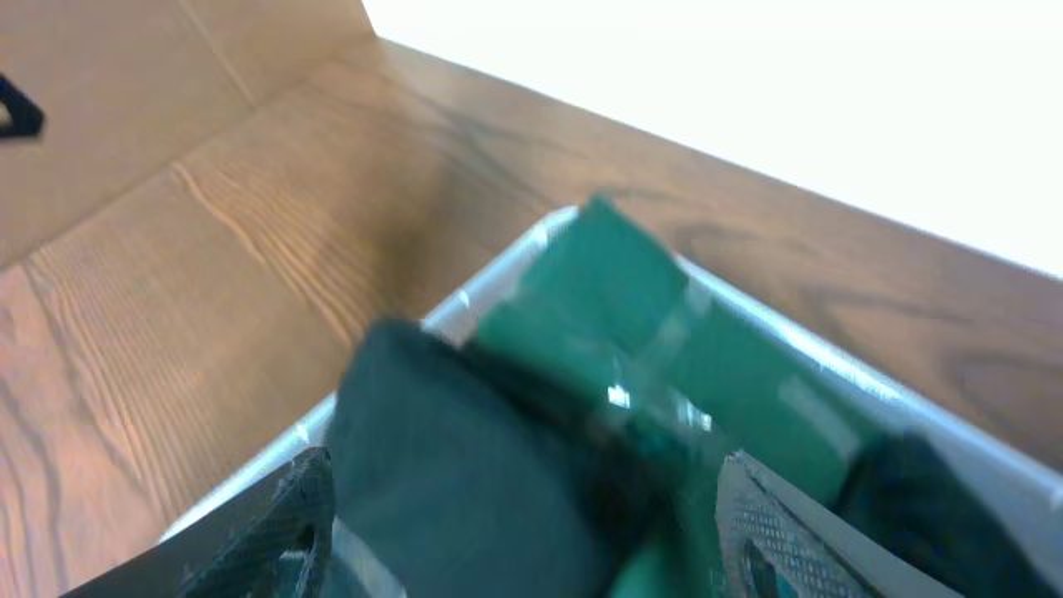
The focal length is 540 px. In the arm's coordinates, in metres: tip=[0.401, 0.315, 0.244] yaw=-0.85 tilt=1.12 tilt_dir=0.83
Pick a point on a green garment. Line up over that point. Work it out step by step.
Green garment: at (607, 324)
Where the gripper would land: below the picture
Error right in the picture ≈ 0.011 m
Error up in the picture ≈ 0.108 m
Picture right, in the arm's axes = (cos(yaw), sin(yaw)) = (cos(-0.85), sin(-0.85)) = (0.660, -0.751)
Picture up, in the arm's axes = (-sin(yaw), cos(yaw)) = (0.751, 0.660)
Move = error right × picture right + error up × picture up = 0.011 × (0.660, -0.751) + 0.108 × (0.751, 0.660) = (0.088, 0.063) m
New position = tip + move = (0.401, 0.315) + (0.088, 0.063) = (0.489, 0.378) m
Distance to move = √(0.088² + 0.063²) = 0.108 m
Lined up before moving (within 0.02 m)? 0.108 ≥ 0.02, so no
